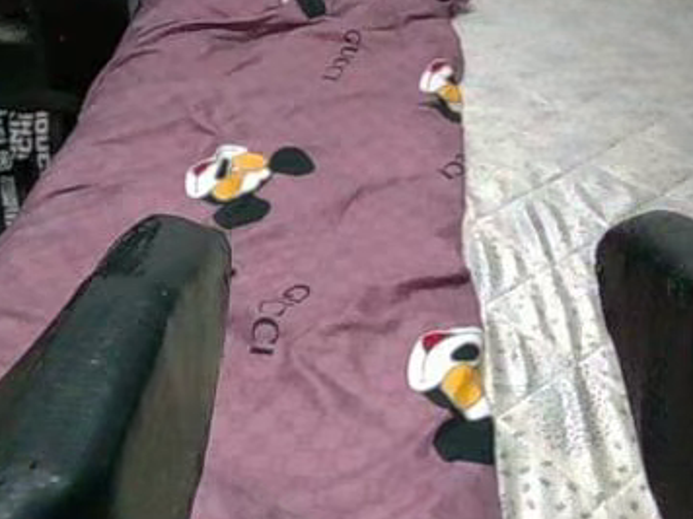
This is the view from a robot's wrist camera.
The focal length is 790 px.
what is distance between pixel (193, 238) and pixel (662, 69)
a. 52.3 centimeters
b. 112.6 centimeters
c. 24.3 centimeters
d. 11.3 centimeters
b

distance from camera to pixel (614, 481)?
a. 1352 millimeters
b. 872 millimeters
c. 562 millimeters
c

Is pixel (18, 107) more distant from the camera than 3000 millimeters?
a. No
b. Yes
a

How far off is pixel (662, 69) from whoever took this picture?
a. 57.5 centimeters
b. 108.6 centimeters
b

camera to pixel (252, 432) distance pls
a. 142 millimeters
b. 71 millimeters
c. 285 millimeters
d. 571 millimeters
d

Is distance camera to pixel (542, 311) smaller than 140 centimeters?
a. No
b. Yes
b

